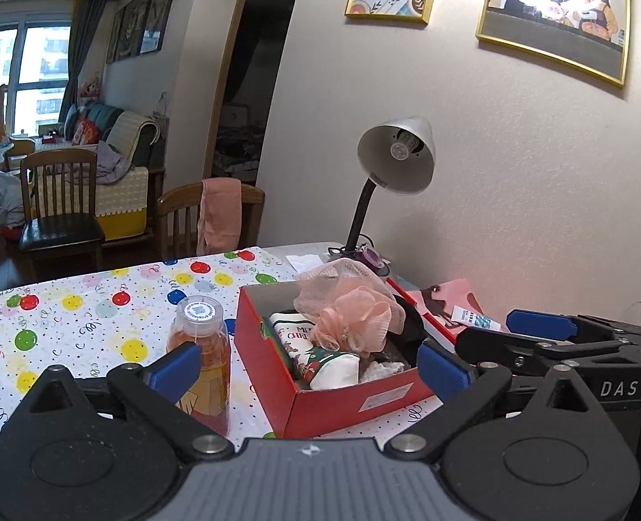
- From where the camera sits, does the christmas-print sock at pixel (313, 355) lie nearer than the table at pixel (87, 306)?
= Yes.
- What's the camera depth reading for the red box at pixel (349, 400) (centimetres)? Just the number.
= 36.8
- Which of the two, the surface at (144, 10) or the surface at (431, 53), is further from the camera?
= surface at (144, 10)
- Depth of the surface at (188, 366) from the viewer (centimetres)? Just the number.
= 11.7
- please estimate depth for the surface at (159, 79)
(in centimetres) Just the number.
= 189.7
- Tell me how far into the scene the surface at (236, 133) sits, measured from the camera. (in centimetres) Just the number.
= 366.7
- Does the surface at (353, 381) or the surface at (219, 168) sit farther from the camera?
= surface at (219, 168)
